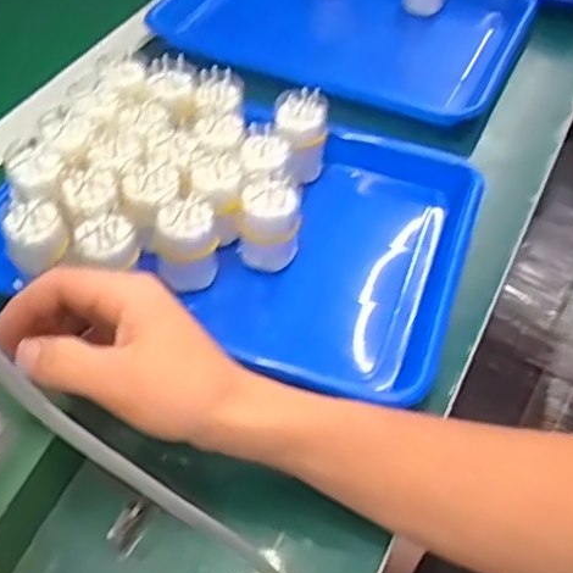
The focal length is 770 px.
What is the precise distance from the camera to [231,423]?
1.238ft

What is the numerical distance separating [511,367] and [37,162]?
73.5 cm

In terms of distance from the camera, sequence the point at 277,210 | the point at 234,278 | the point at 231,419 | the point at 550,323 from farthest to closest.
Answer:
1. the point at 550,323
2. the point at 234,278
3. the point at 277,210
4. the point at 231,419

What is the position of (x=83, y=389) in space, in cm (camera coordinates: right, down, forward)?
(-9.7, 4.9, 36.1)

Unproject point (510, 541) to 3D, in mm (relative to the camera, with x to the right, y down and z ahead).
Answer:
(114, 130, 390)

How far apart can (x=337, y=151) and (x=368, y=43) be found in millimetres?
254

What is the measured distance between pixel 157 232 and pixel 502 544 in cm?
27.6

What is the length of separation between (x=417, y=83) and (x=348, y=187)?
25.4cm

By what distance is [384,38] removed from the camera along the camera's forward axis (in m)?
0.823

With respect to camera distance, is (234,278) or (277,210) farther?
(234,278)

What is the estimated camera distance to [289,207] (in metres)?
0.500

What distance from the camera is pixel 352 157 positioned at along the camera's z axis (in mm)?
619

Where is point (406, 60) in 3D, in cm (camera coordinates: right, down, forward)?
(12.8, -24.1, 82.7)

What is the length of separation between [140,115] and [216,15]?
0.262 meters

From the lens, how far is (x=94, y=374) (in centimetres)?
36.1

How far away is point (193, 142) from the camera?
1.780ft

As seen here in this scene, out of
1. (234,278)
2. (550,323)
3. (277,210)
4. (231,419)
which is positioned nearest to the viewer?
(231,419)

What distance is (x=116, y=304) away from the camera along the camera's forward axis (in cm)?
38.5

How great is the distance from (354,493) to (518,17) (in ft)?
1.986

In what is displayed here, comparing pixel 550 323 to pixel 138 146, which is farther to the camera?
pixel 550 323

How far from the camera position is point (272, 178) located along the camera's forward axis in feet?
1.692

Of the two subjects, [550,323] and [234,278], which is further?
[550,323]

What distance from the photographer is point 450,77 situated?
0.825 meters
